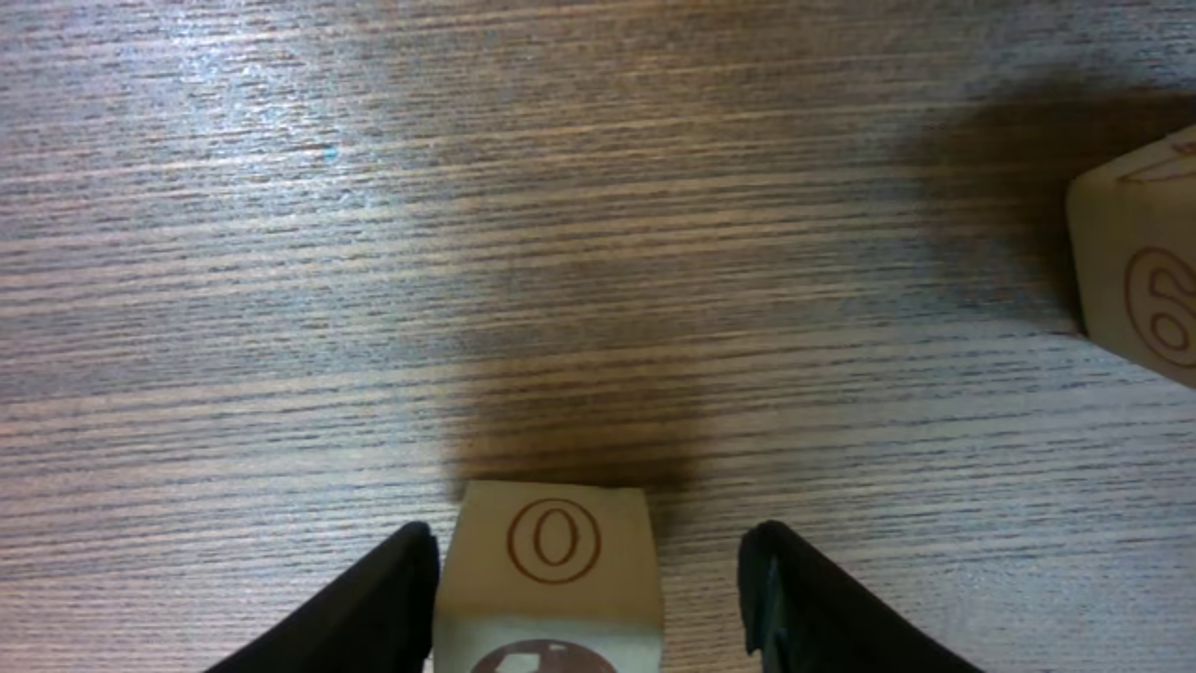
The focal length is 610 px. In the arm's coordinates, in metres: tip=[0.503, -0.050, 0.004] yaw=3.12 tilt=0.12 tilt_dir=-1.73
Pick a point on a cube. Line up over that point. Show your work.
Cube: at (550, 608)
Spot straight below the gripper: (595, 552)
Offset right in the image ≈ -0.006 m
Offset up in the image ≈ 0.003 m
Image right, in the arm's axes = (cos(yaw), sin(yaw)) = (cos(3.12), sin(3.12)) = (-1.000, 0.022)
Image up, in the arm's axes = (-sin(yaw), cos(yaw)) = (-0.022, -1.000)
Move = offset right × image right + offset up × image up = -0.006 × (-1.000, 0.022) + 0.003 × (-0.022, -1.000) = (0.006, -0.003) m
Goal = tip + move = (0.503, -0.050) + (0.006, -0.003) = (0.509, -0.053) m
Distance to move = √(0.006² + (-0.003)²) = 0.007 m
Lined up before the move (within 0.02 m)? 0.007 < 0.02, so yes
